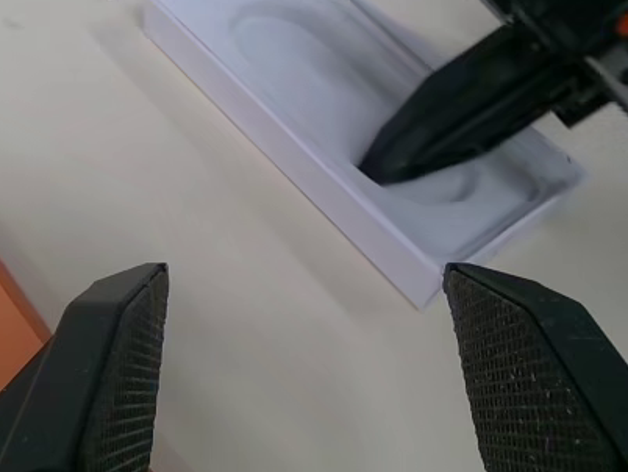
Operator: Pixel 366,332 and pixel 235,64: which one is nearer to the camera?
Robot: pixel 366,332
Operator: Pixel 350,236 and pixel 563,454: which one is nearer to the camera?
Robot: pixel 563,454
Operator: Pixel 28,214 and pixel 474,313: which one is nearer to the camera?
Robot: pixel 474,313
Operator: Next, the distance between pixel 502,239 and pixel 28,214. Answer in centimeters. Just the number.
Robot: 17.1
Operator: What distance is pixel 502,239 from the camera at? Answer in centimeters. Just the number.
Robot: 23.5
